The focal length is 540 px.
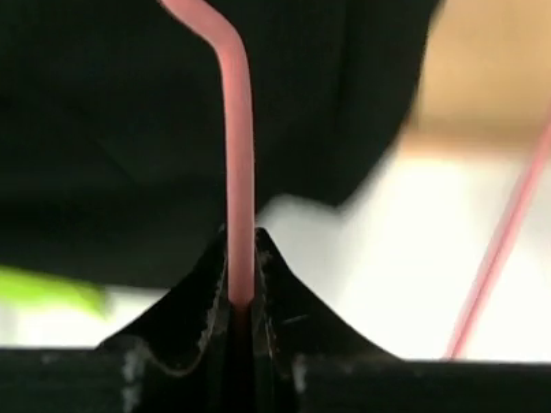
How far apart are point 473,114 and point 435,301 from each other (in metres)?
0.165

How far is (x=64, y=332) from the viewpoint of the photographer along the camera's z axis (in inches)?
23.42

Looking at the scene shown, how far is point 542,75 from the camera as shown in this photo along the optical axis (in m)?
0.460

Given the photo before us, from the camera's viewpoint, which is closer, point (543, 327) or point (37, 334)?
point (543, 327)

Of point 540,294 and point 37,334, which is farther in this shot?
point 37,334

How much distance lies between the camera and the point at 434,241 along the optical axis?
0.480 metres

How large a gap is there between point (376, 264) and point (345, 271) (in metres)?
0.030

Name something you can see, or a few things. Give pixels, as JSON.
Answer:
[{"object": "wire hanger", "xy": [237, 138]}]

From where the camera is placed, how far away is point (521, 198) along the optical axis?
18.18 inches

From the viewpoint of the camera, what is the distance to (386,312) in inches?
19.04

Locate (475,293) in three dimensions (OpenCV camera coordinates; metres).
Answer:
(0.169, 0.074, 0.463)

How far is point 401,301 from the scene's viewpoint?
1.579 feet

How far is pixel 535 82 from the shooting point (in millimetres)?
461

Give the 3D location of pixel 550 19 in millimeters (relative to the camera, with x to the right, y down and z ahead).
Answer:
(230, -156, 465)

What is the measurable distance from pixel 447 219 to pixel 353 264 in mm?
92

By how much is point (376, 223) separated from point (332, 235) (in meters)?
0.042

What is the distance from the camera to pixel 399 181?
497 millimetres
